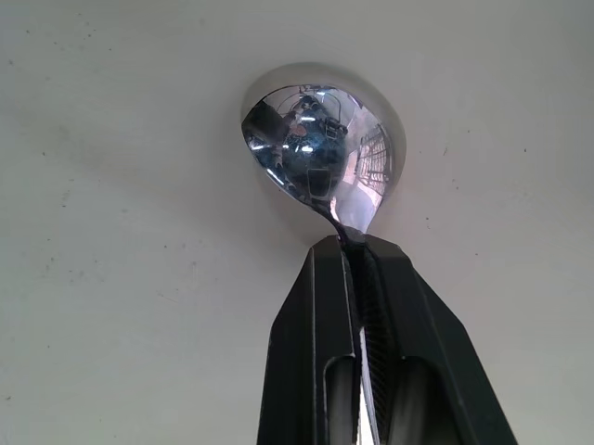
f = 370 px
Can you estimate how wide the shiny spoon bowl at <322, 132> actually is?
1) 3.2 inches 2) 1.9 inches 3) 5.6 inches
2) 1.9 inches
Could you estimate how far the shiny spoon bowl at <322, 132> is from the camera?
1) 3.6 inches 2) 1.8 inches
1) 3.6 inches
